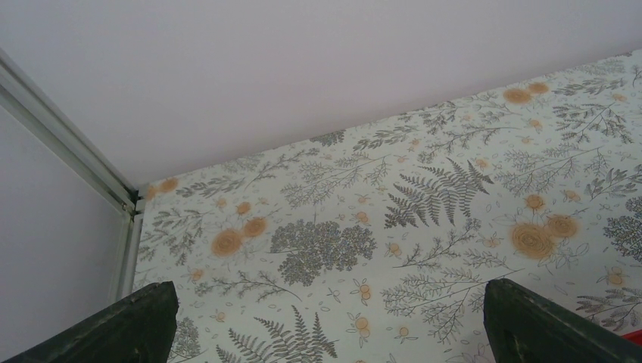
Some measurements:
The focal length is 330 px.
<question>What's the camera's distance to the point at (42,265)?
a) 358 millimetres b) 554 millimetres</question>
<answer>a</answer>
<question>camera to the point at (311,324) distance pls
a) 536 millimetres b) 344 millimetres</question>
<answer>b</answer>
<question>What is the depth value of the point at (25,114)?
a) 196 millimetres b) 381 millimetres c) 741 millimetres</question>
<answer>b</answer>
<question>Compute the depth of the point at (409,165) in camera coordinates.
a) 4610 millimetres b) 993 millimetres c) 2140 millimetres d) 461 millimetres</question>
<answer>d</answer>
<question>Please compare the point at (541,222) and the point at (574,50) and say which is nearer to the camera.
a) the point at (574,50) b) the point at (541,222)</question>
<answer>b</answer>
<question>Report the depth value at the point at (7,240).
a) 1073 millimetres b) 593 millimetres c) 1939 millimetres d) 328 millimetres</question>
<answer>d</answer>
